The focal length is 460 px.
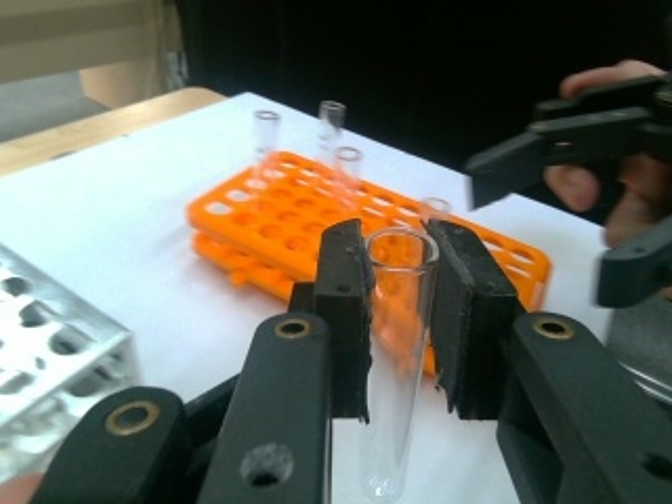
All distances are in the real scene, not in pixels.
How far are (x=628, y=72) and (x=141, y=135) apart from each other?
0.45m

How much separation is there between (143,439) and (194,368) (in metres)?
0.24

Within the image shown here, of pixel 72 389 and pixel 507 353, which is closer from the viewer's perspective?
pixel 507 353

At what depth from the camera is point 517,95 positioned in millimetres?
1002

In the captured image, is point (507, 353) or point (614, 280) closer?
point (507, 353)

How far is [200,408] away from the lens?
6.9 centimetres

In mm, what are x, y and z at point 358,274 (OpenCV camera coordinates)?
(4, 4, 82)

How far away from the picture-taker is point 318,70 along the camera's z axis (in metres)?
1.30

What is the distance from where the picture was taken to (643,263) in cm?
13.9

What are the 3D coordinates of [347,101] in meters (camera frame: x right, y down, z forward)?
(0.034, -0.425, 1.288)

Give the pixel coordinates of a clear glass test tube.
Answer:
(397, 347)

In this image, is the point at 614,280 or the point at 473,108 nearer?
the point at 614,280

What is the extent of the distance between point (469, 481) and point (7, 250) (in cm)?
26.9

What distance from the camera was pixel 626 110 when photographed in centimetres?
20.2

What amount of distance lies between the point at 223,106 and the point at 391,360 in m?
0.55

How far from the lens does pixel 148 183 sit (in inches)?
16.82

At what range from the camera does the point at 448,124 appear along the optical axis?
1.13 m

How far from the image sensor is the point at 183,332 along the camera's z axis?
299 mm
